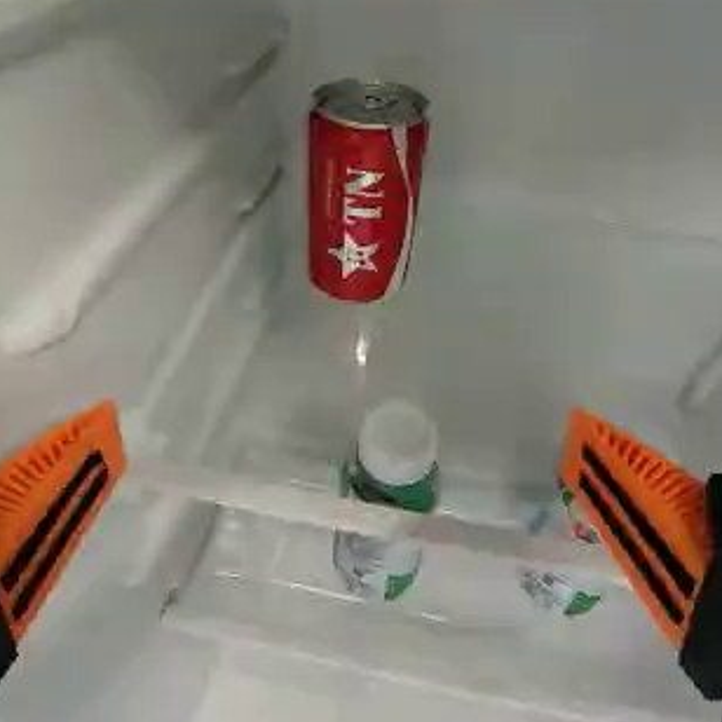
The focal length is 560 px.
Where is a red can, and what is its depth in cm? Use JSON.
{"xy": [366, 125], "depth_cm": 24.2}
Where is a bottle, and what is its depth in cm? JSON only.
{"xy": [392, 470], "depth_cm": 27.6}
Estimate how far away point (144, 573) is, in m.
0.300
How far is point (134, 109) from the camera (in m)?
0.213
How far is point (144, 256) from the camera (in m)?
0.238
